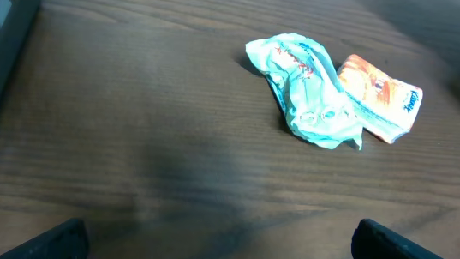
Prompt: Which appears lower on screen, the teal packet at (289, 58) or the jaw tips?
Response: the jaw tips

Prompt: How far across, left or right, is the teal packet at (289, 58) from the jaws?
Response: right 2.3 in

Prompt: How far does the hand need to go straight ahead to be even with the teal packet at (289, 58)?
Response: about 6.3 in

